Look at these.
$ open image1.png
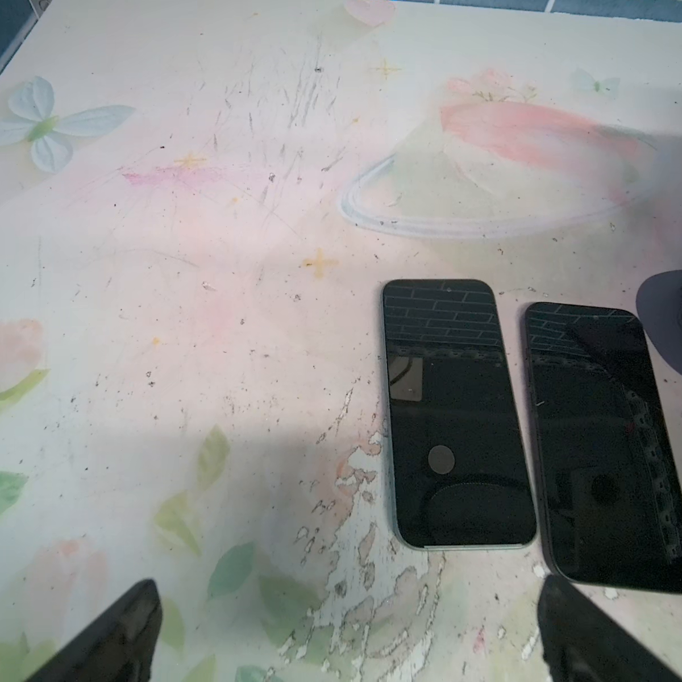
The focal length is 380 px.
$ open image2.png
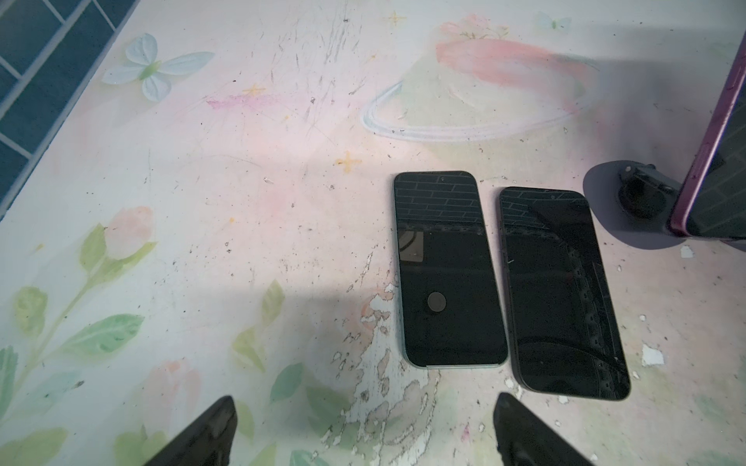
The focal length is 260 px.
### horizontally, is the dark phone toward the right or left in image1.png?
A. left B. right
B

